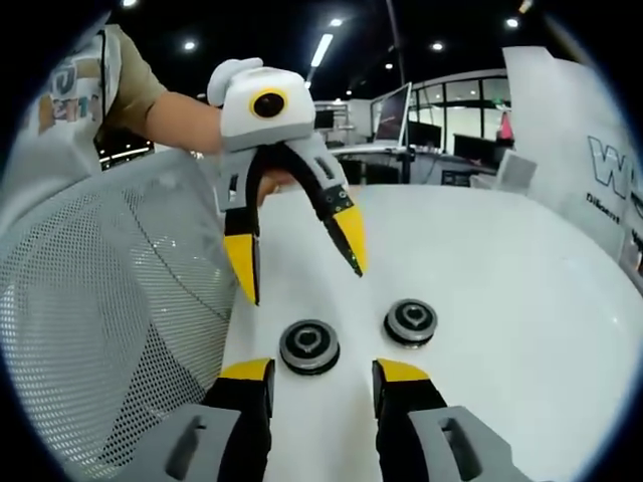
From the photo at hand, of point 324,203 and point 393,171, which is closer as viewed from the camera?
point 324,203

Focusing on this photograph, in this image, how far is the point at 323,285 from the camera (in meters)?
0.220

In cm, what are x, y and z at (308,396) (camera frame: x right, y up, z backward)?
(-1.0, -9.5, -12.0)

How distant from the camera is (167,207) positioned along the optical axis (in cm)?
19.1

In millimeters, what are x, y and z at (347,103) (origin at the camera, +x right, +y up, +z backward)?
(486, 3191, -3653)

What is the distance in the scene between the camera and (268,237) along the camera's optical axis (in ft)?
1.058

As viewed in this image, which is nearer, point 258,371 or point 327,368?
point 258,371

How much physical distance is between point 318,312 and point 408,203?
1.194 ft

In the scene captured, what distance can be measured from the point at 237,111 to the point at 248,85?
22 millimetres

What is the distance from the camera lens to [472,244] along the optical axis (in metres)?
0.281

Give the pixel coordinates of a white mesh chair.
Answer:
(111, 301)

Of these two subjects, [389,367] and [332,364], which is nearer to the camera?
[389,367]

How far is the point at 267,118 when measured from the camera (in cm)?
13.5

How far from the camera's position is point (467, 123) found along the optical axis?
7.080 ft

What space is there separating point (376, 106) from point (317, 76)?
1.519 m

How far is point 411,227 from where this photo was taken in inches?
13.20

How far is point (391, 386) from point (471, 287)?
191mm

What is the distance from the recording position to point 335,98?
12.327 feet
